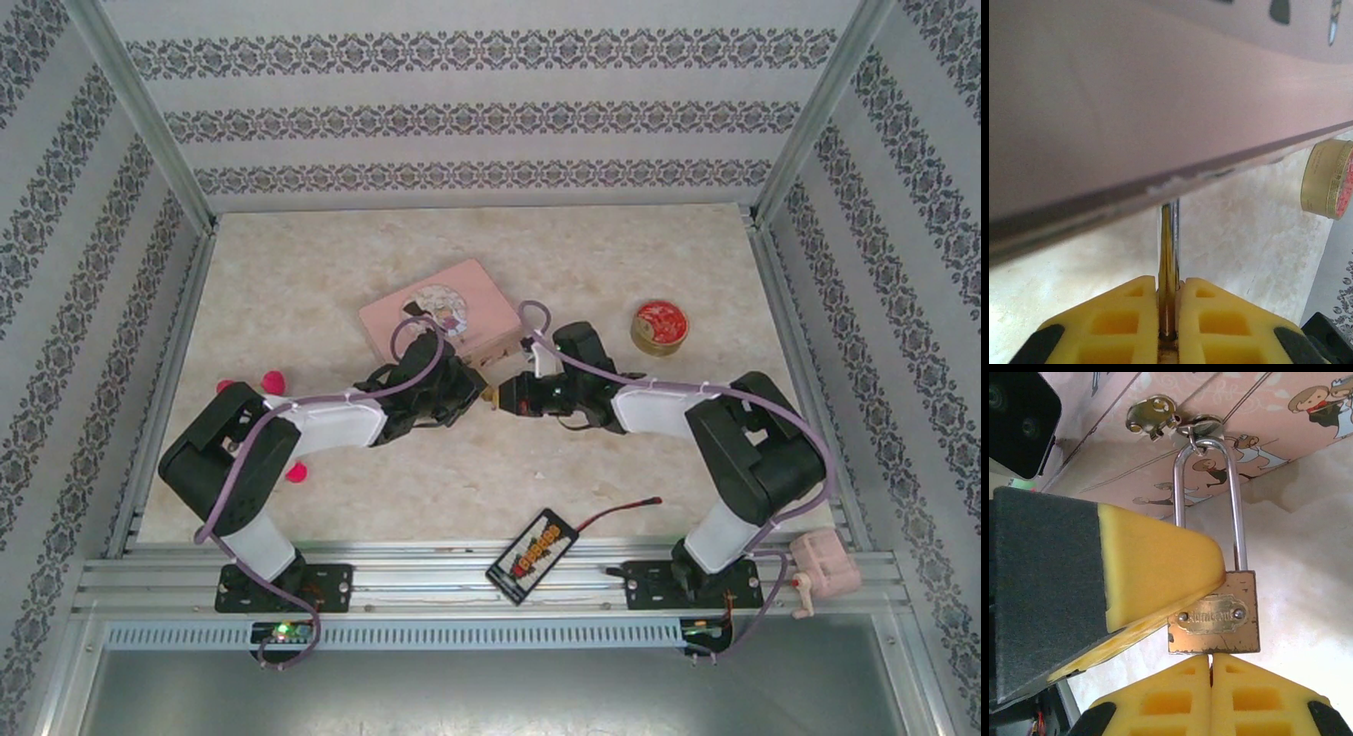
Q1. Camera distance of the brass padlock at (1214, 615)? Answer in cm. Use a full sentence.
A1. The brass padlock at (1214, 615) has a depth from the camera of 9.3 centimetres.

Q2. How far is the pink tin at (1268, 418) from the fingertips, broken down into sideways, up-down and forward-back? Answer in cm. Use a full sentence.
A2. I can touch the pink tin at (1268, 418) with my fingertips by moving 2.1 centimetres to the right, 7.1 centimetres up and 4.6 centimetres forward.

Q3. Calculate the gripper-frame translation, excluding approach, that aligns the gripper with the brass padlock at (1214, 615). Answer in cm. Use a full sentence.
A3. To point right at the brass padlock at (1214, 615), I need to shift 0.1 centimetres to the right and 1.6 centimetres up.

